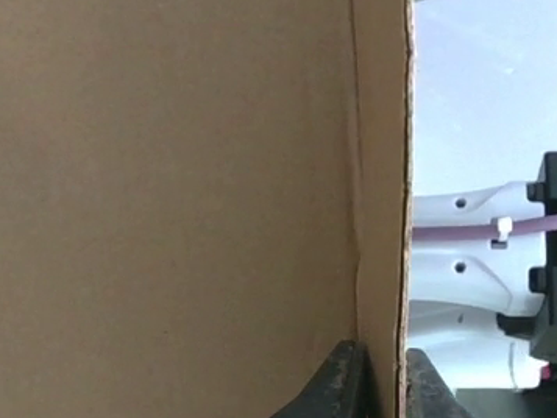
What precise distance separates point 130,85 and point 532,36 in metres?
0.655

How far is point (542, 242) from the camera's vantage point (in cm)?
31.8

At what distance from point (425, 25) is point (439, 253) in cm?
49.0

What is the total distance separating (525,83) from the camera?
749mm

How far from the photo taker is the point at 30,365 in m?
0.167

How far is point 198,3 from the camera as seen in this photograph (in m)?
0.157

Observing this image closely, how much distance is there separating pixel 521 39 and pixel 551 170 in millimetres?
449

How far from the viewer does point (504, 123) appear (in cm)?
78.8

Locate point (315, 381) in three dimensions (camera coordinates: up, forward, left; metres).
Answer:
(-0.028, 0.108, -0.006)

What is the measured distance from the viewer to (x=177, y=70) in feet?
0.520

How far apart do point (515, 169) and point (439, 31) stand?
19.8 cm

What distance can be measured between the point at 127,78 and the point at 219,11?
2.6 cm

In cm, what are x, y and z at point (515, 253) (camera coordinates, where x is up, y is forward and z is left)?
(-2.1, 31.8, -11.7)

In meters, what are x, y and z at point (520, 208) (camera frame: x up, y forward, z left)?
(0.001, 0.325, -0.121)

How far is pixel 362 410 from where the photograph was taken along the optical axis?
0.108 meters

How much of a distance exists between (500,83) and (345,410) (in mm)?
731

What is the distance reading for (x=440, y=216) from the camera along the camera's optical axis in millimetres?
334

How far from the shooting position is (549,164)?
1.078 feet
